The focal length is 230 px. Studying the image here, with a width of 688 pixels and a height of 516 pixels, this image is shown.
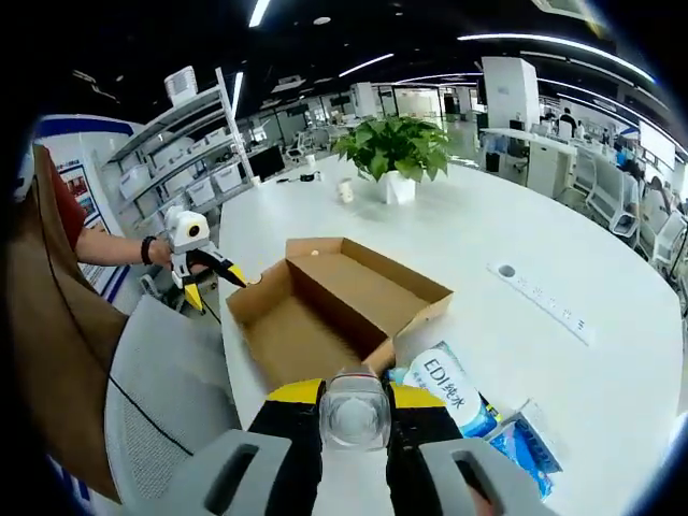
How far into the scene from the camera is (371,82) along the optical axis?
427.5cm

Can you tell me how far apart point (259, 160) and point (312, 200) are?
76.90 inches

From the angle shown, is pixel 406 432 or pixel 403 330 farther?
pixel 403 330

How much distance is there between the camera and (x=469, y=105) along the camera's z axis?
3970mm

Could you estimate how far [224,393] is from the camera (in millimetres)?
335

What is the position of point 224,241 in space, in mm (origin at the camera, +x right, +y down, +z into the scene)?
(-544, -149, 824)

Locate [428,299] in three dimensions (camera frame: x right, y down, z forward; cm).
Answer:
(13.2, 4.0, 39.4)

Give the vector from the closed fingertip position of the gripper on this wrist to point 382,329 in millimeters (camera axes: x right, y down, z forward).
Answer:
(23, 10, 152)

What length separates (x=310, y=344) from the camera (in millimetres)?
385

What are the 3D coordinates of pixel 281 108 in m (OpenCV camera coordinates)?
(-1.938, -4.426, 4.492)

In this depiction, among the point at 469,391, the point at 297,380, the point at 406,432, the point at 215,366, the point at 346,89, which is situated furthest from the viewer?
the point at 346,89

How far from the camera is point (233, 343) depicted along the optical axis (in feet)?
1.371

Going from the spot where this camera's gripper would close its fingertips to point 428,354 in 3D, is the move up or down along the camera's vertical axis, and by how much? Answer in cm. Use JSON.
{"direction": "down", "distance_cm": 4.3}

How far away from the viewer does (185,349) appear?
324 millimetres

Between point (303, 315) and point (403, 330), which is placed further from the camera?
point (303, 315)

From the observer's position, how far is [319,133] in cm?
494.4

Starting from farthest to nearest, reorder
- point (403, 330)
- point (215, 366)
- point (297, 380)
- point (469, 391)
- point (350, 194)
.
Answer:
1. point (350, 194)
2. point (215, 366)
3. point (297, 380)
4. point (403, 330)
5. point (469, 391)

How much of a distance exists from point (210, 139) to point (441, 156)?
10.995ft

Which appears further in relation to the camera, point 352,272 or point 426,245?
point 426,245

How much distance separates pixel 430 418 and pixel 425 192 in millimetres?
827

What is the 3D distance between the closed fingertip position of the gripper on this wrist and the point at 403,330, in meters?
0.150

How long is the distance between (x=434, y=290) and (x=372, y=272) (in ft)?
0.465

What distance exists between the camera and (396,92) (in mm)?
4441

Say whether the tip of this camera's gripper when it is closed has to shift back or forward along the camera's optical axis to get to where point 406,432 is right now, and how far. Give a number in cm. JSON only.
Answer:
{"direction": "back", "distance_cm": 6.4}

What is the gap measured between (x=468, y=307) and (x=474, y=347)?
84mm

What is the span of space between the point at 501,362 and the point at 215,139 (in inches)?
145.14

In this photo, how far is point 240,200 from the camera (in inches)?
49.86
